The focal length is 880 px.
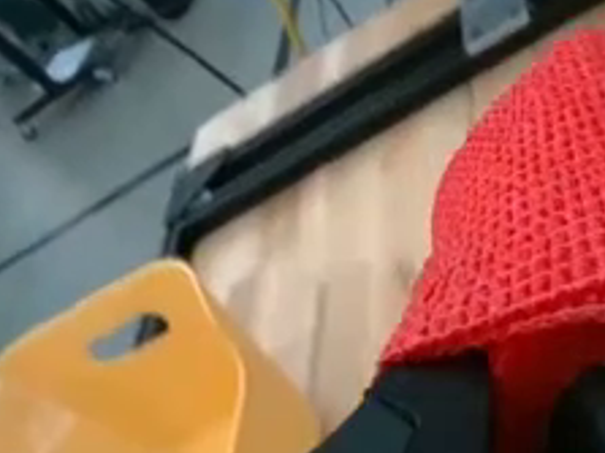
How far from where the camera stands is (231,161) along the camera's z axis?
741 millimetres

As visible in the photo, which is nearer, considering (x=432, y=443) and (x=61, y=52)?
(x=432, y=443)

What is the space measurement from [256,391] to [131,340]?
0.108 m

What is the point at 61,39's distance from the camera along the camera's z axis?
431.6 cm

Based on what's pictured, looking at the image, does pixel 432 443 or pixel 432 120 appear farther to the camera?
pixel 432 120

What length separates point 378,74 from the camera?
668 millimetres

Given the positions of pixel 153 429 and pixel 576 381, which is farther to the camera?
pixel 153 429

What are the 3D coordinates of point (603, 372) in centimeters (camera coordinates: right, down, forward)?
(2.7, 1.3, 7.5)

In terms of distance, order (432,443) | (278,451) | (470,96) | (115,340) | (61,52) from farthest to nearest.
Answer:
1. (61,52)
2. (470,96)
3. (115,340)
4. (278,451)
5. (432,443)

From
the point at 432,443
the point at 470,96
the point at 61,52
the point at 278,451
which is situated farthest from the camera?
the point at 61,52

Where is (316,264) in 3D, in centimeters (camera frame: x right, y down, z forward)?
(1.1, 2.5, 60.0)

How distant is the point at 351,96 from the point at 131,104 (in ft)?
10.597

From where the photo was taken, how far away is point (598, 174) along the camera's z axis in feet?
0.286

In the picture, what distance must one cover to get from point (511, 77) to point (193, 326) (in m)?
0.266

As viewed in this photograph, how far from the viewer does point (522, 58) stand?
22.71 inches

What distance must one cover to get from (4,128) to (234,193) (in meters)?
4.401

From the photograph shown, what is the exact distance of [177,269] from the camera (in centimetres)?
45.3

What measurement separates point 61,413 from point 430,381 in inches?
18.83

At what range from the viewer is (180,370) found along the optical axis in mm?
506

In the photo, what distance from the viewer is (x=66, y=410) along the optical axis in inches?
20.63

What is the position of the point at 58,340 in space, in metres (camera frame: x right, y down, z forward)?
(-0.131, 0.062, 0.512)

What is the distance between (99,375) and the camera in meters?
0.515

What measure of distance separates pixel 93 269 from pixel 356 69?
2381mm
